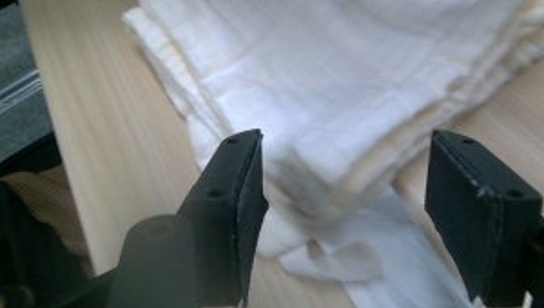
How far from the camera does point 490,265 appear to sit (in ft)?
0.225

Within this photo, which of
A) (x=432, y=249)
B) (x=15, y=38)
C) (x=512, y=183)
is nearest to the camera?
(x=512, y=183)

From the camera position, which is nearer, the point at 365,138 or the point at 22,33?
the point at 365,138

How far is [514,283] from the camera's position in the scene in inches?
2.69

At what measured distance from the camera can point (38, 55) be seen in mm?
210

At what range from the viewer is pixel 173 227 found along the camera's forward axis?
70 millimetres

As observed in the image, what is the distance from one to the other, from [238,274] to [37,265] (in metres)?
0.188

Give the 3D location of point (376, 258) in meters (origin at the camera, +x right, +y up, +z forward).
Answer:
(0.032, -0.032, 0.118)

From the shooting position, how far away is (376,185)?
0.125 meters

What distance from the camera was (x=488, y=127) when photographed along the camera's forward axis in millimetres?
127

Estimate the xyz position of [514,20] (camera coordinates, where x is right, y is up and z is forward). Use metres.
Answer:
(0.076, 0.042, 0.115)

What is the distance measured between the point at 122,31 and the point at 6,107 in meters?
1.266

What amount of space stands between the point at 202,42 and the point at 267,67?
31 millimetres

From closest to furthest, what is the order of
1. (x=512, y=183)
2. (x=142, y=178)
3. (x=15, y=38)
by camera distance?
(x=512, y=183) < (x=142, y=178) < (x=15, y=38)

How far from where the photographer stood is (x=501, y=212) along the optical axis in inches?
2.57

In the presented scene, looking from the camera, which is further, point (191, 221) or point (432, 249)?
point (432, 249)

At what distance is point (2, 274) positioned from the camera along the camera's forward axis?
0.213 metres

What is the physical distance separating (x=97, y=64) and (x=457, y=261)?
180mm

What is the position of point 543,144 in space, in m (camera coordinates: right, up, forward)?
(0.088, 0.003, 0.119)

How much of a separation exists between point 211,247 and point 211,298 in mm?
10

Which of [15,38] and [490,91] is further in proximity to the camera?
[15,38]

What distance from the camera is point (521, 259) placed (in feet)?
0.219

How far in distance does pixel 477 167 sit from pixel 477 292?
24 millimetres
